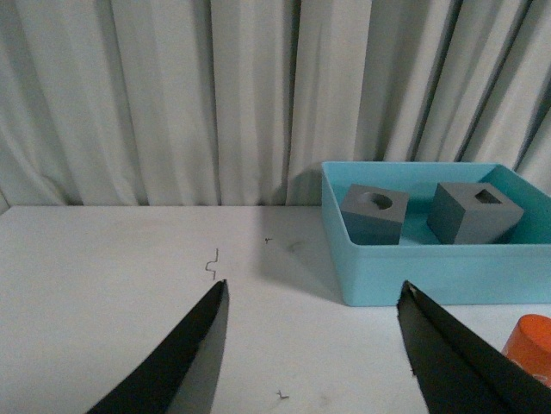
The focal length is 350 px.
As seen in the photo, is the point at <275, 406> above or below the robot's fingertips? Below
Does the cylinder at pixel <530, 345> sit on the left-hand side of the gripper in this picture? No
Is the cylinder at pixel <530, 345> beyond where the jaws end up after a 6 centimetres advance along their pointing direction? Yes
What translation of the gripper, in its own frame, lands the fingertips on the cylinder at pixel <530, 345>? Right: 21.3 centimetres, down: 17.8 centimetres, forward: 12.0 centimetres
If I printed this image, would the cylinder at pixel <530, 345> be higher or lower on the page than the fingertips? Lower
